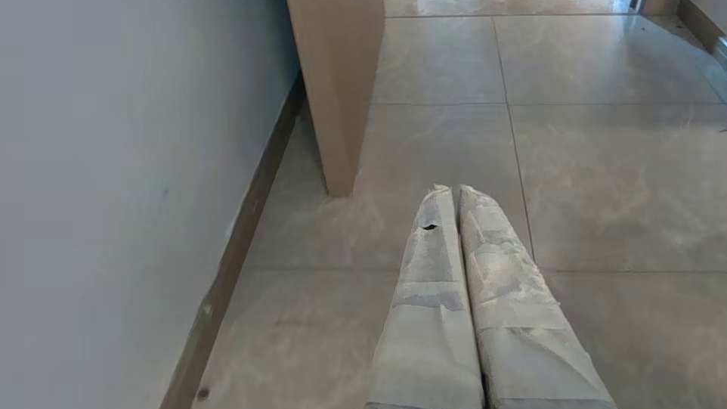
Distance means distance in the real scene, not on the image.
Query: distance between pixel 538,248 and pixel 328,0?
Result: 630 mm
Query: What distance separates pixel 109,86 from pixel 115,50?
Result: 49 mm
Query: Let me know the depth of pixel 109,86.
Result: 654 mm
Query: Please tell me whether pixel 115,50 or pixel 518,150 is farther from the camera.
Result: pixel 518,150
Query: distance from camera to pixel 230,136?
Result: 1022 mm
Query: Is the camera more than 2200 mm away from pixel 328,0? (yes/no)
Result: no
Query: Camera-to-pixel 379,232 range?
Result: 1072 mm
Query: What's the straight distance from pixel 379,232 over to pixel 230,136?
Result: 360 mm
